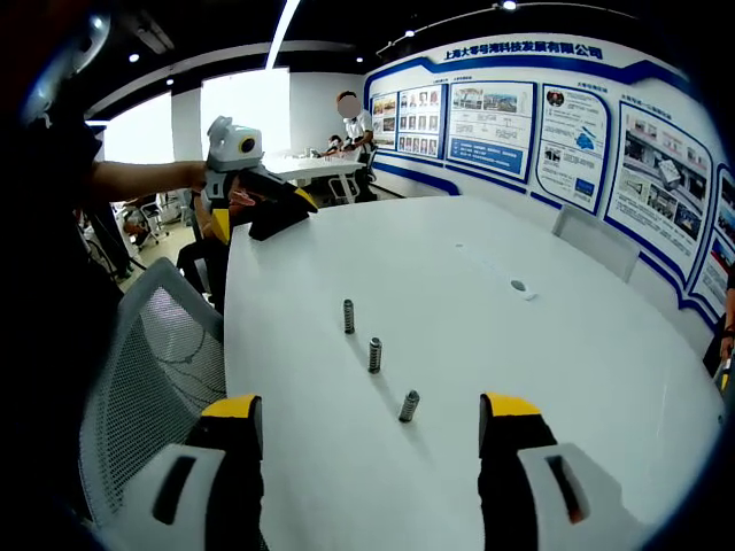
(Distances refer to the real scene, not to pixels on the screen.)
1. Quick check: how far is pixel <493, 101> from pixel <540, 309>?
Approximately 2495 mm.
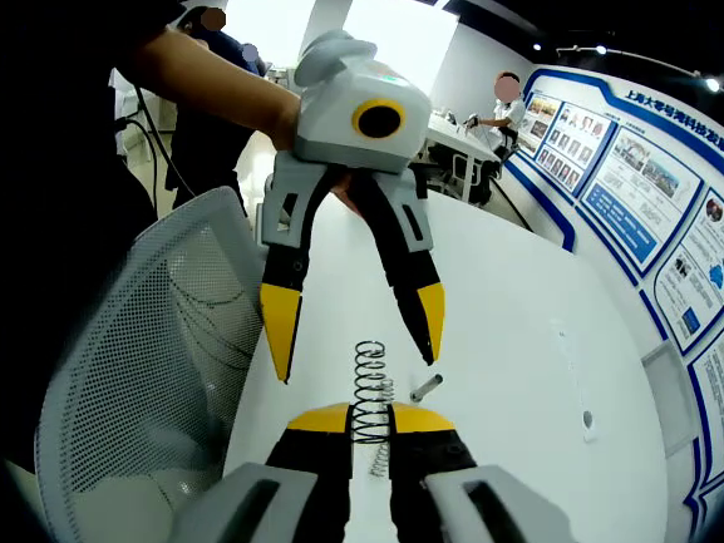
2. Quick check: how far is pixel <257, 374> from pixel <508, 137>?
Approximately 2877 mm.
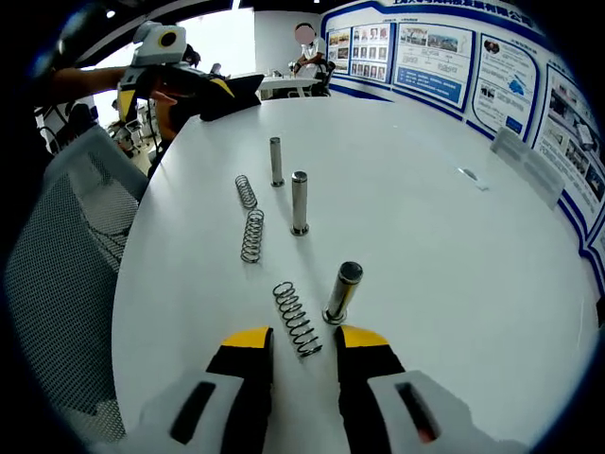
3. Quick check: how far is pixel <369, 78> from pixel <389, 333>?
Approximately 3544 mm.
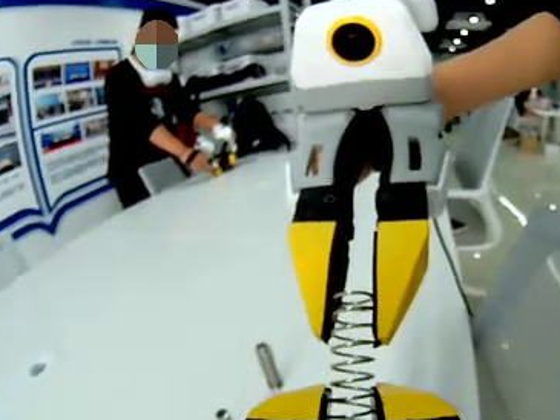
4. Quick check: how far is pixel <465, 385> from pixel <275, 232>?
Approximately 523 mm.
